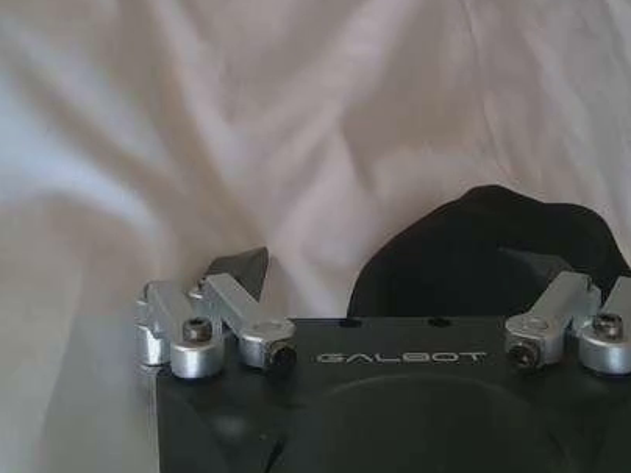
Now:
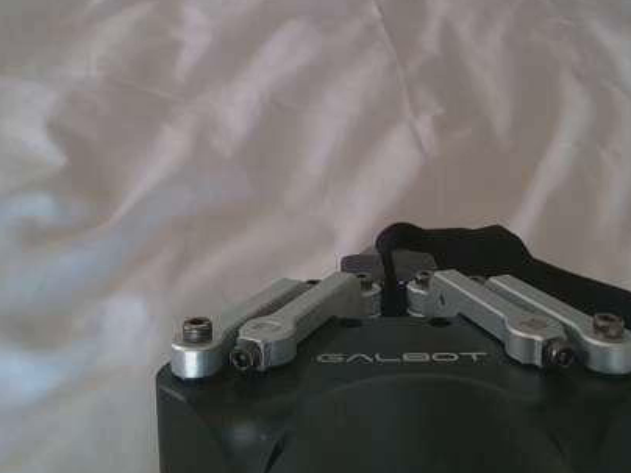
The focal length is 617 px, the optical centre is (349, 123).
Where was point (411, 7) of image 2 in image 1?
out of view
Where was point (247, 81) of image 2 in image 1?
out of view
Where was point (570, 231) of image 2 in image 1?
out of view
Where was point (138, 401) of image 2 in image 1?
out of view
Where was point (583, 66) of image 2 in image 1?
out of view
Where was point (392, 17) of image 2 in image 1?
out of view
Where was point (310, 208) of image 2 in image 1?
out of view
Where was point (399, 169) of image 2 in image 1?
out of view
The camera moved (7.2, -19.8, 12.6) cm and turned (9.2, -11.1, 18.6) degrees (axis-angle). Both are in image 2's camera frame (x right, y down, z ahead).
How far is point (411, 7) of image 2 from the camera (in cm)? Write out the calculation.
In image 1: out of view, so can't triangulate
Estimated depth ≈ 79.7 cm
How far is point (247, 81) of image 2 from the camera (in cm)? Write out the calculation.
In image 1: out of view, so can't triangulate
Estimated depth ≈ 53.3 cm
